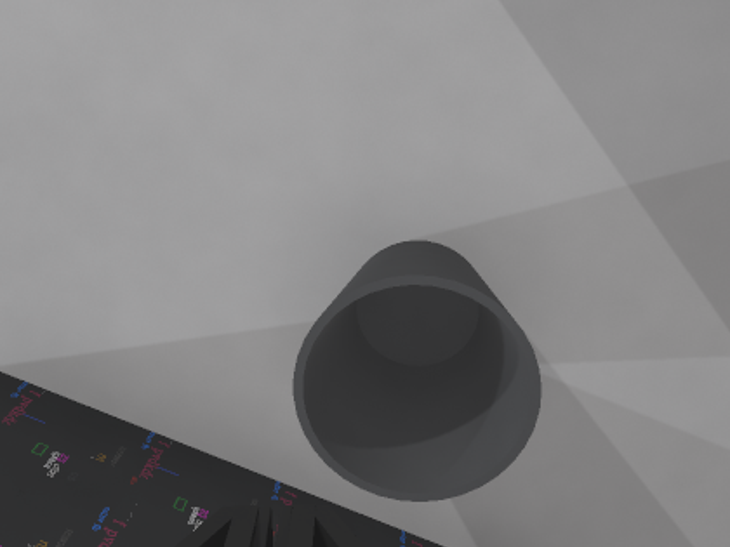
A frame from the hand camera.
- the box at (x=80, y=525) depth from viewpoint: 30.1cm
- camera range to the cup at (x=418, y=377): 34.0cm
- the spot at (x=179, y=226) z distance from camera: 34.0cm
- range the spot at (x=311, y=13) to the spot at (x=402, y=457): 15.6cm
